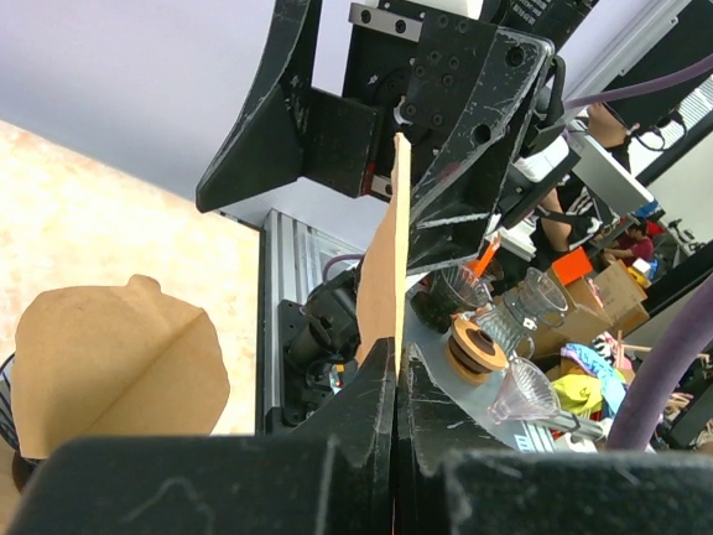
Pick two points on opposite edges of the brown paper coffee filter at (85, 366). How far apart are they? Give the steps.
True size ≈ 9.8 cm
Edge pixels: (12, 377), (219, 347)
Size in pixels = sqrt((219 - 12)^2 + (377 - 347)^2) = 209 px
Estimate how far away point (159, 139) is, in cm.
70.8
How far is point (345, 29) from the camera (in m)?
0.634
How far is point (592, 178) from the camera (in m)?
1.089
